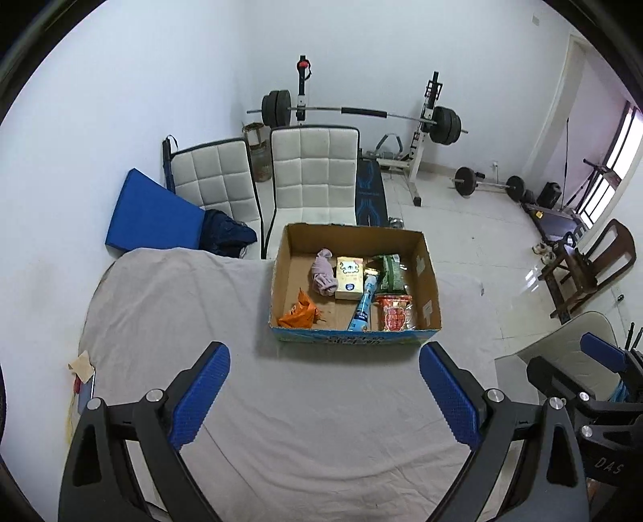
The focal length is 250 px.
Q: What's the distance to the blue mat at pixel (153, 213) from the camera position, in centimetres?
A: 73.4cm
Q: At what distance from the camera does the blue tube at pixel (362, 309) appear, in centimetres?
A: 53.9cm
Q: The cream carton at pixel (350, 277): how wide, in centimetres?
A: 6.3cm
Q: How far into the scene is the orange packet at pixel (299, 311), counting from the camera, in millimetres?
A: 500mm
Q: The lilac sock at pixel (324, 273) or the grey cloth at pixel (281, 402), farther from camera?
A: the lilac sock
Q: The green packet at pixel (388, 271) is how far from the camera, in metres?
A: 0.565m
